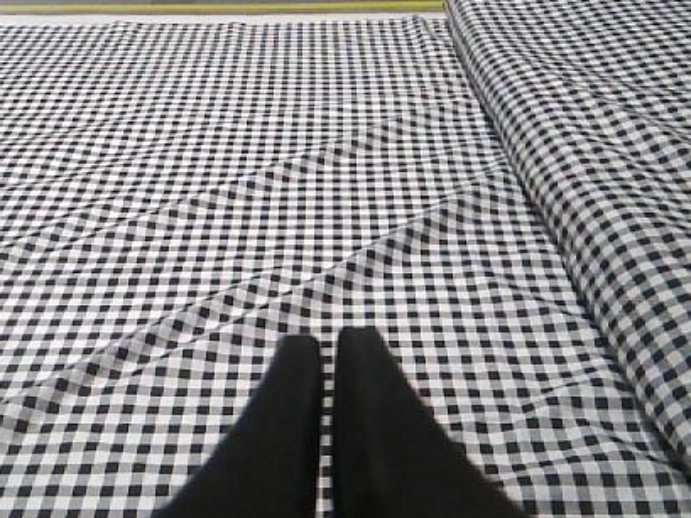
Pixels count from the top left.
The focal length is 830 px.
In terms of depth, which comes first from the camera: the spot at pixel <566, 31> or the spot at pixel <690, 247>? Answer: The spot at pixel <690, 247>
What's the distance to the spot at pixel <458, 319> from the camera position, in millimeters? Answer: Approx. 761 mm
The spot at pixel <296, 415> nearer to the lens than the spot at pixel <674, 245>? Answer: Yes
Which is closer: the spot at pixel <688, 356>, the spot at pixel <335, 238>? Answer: The spot at pixel <688, 356>
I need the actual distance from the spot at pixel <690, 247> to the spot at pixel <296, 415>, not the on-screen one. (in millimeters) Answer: Approx. 644 mm
